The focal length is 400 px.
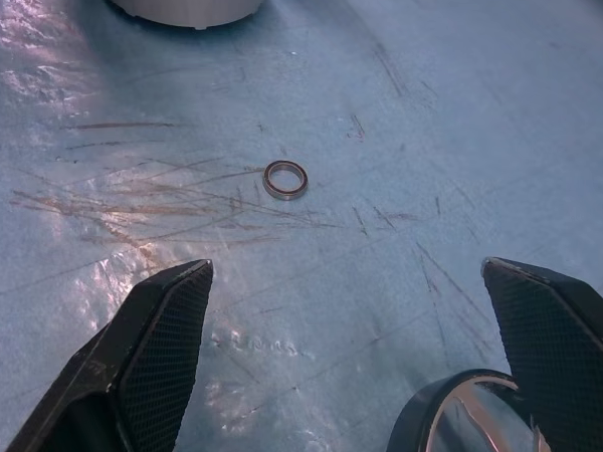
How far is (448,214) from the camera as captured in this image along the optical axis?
19.9cm

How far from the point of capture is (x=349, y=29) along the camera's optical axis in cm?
25.7

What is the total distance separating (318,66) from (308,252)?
0.402 feet

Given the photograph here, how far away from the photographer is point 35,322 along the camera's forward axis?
0.446ft

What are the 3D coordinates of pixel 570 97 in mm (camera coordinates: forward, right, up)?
(277, 190, 91)

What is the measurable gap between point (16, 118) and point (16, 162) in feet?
0.082

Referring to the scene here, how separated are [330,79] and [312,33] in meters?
0.041

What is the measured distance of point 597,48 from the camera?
0.320 metres

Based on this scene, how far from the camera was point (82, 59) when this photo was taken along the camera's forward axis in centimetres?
19.6

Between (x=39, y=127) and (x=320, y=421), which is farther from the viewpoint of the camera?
(x=39, y=127)

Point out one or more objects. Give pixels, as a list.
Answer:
- small metal ring (285, 179)

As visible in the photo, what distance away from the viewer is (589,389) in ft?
0.213

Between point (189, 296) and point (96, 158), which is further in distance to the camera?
point (96, 158)

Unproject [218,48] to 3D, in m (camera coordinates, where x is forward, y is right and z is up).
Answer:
(0.222, -0.047, 0.100)

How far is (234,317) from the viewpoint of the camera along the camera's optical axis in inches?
5.90

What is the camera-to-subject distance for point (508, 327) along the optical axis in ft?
0.299

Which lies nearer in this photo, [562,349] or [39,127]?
[562,349]

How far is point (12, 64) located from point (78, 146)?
0.193ft
